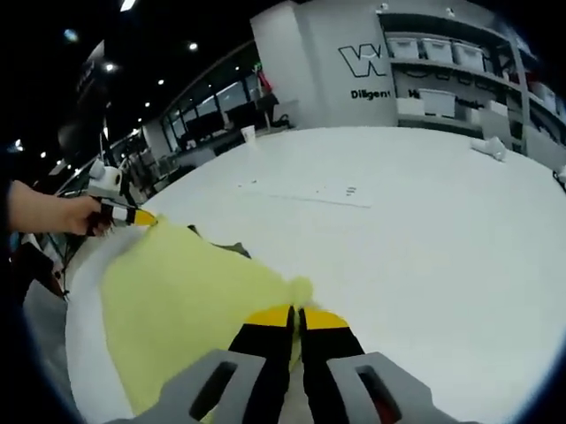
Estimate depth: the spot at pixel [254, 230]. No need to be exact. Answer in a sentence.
It's about 23 cm away.
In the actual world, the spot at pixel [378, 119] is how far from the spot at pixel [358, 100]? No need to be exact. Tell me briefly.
Roughly 35 cm.
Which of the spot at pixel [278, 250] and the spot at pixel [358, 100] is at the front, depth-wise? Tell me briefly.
Closer: the spot at pixel [278, 250]
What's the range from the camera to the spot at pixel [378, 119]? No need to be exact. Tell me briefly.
Roughly 190 cm.
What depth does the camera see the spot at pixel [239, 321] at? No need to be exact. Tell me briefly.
13 cm, roughly.
